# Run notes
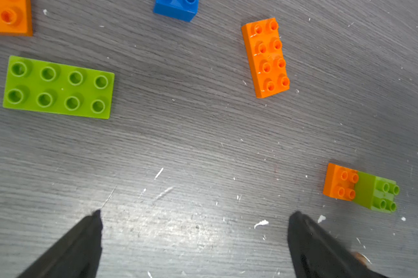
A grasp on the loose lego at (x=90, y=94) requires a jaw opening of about three centimetres.
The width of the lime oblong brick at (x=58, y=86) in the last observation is three centimetres.
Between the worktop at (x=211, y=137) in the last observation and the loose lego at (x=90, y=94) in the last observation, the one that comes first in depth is the loose lego.
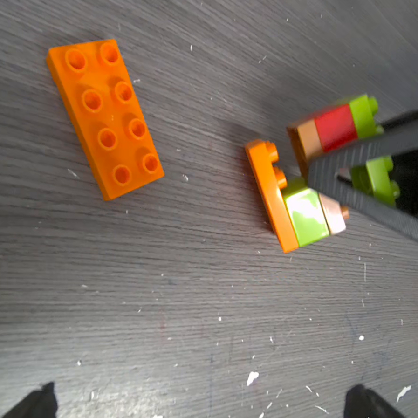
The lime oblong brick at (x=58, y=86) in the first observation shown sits fourteen centimetres from the camera.
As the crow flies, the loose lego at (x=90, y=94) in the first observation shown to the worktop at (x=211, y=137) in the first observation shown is ten centimetres.
